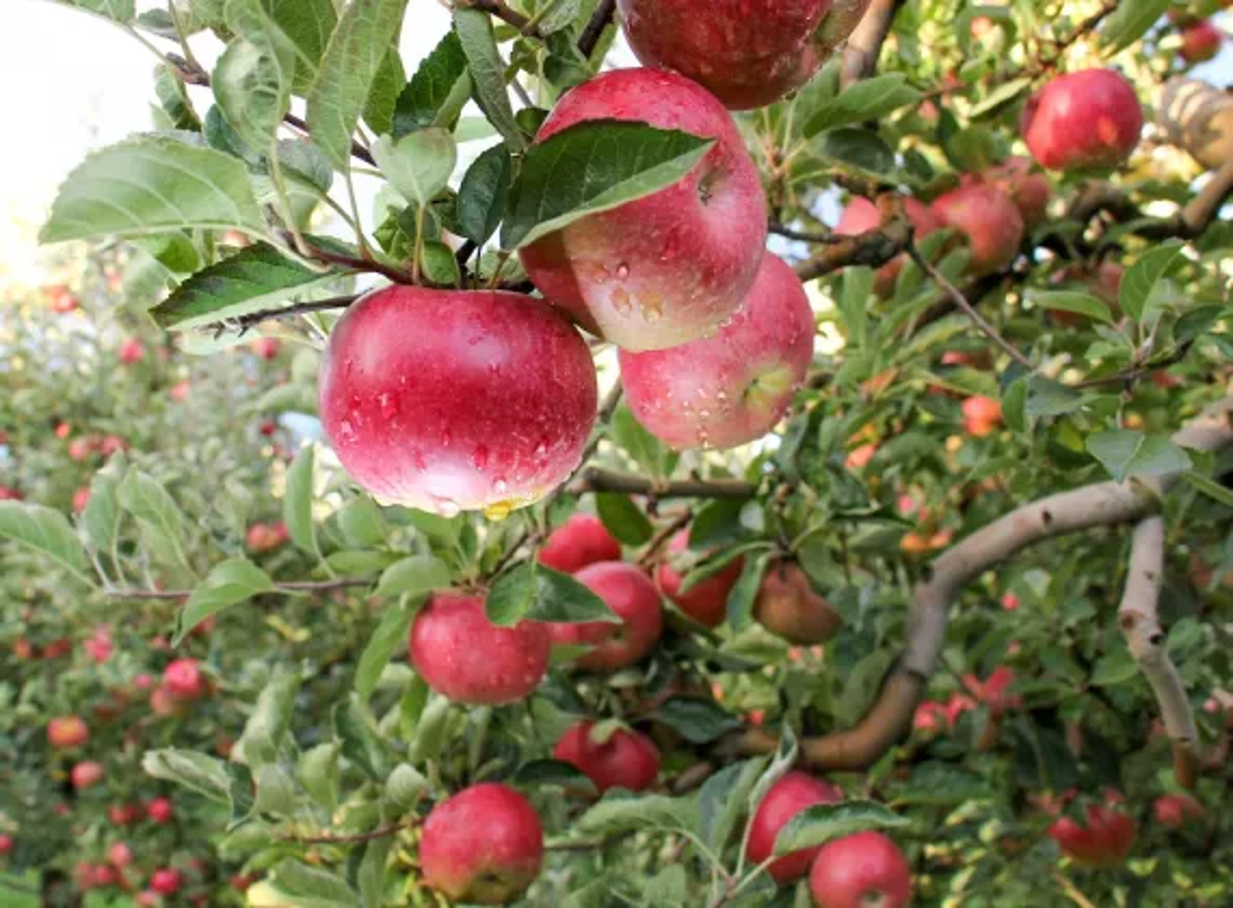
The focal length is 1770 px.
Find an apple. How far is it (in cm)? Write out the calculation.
Location: (656, 232)
Endpoints: (641, 349), (673, 74)
Span in pixels = √((673 - 641)² + (349 - 74)²) = 277 px
Actual span ≈ 8.3 cm
Depth = focal length · actual span / span in pixels = 1770 · 8.3 / 277 = 53.0 cm
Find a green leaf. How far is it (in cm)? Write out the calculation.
Location: (154, 193)
Endpoints: (55, 202), (252, 187)
Span in pixels = √((252 - 55)² + (202 - 187)²) = 198 px
Actual span ≈ 5.3 cm
Depth = focal length · actual span / span in pixels = 1770 · 5.3 / 198 = 47.4 cm
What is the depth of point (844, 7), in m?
0.572
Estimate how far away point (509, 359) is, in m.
0.530
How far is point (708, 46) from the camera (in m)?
0.544
